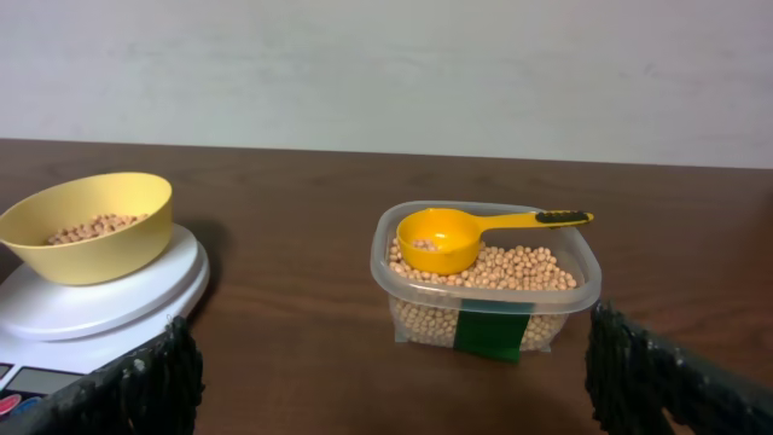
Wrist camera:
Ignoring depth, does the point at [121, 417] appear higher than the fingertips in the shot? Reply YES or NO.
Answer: NO
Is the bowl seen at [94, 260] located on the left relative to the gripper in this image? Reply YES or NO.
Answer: YES
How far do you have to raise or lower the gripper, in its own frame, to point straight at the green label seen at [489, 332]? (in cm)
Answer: down 11.4 cm
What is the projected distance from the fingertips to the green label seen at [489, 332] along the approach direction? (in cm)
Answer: 14.1 cm
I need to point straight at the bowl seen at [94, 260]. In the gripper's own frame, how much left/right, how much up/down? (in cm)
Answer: left 20.6 cm, then down 7.3 cm
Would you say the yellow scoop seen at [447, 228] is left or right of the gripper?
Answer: right
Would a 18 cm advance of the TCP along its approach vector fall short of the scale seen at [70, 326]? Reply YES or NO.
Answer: NO
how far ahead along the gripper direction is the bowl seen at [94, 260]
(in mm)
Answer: 165 mm
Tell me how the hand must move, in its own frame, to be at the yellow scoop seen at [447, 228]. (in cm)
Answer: right 5.2 cm, then down 7.4 cm, then forward 22.0 cm
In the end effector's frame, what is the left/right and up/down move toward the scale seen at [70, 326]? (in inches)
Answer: left 8.4 in, then down 4.2 in
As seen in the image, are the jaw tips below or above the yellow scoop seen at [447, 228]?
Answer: below
